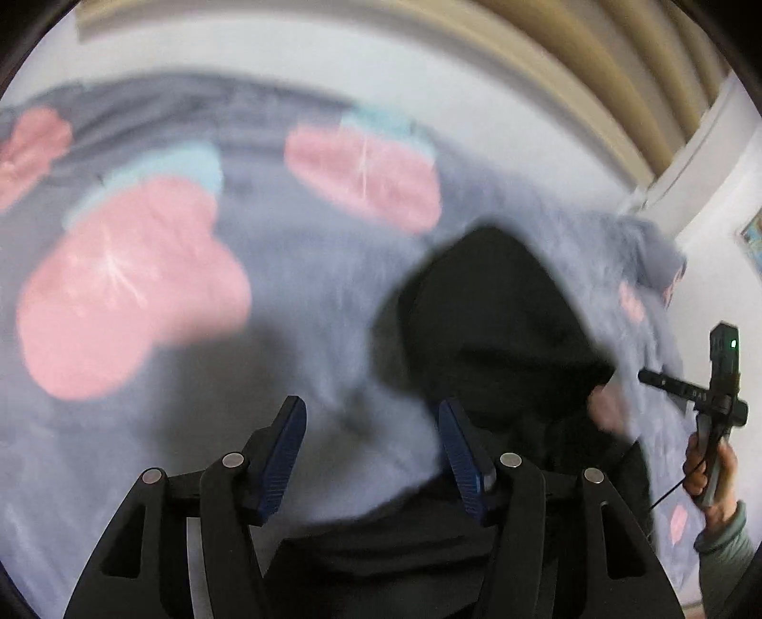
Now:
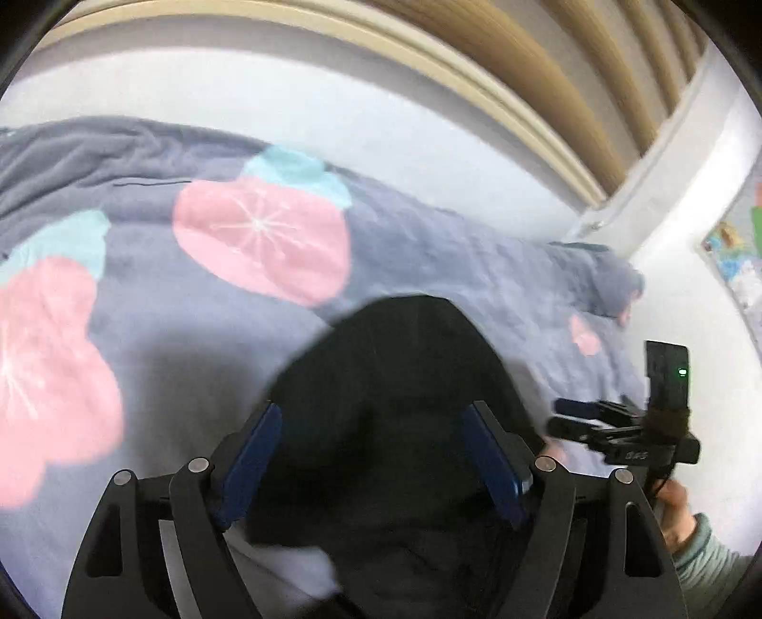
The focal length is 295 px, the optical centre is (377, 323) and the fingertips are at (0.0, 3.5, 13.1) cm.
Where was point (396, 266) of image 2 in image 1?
[478, 211]
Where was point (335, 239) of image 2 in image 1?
[427, 184]
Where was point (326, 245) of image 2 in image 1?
[421, 188]
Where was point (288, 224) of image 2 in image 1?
[387, 168]
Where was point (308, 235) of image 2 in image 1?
[405, 179]
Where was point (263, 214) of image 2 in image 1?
[364, 158]
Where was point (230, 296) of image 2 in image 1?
[345, 216]
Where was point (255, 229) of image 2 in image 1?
[360, 169]
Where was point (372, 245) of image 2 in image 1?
[458, 193]
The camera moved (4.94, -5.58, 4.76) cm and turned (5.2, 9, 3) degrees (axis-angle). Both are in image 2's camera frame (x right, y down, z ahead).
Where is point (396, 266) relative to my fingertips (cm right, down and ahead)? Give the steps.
Match in image 1: (478, 211)
Lens distortion: too large to triangulate
Depth ≈ 35.6 cm
Right of the camera ≈ 2.4 cm
Down from the camera ≈ -7.0 cm
Offset = (right, down, depth) - fingertips = (2.4, -7.0, 35.6) - (0.0, 3.5, 13.1) = (2.4, -10.5, 22.5) cm
Between the fingers? no
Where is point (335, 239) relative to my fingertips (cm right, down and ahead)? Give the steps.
Match in image 1: (427, 184)
Lens distortion: too large to triangulate
Depth ≈ 32.3 cm
Right of the camera ≈ -4.8 cm
Down from the camera ≈ -9.6 cm
Offset = (right, down, depth) - fingertips = (-4.8, -9.6, 32.3) - (0.0, 3.5, 13.1) = (-4.8, -13.1, 19.2) cm
Between the fingers? no
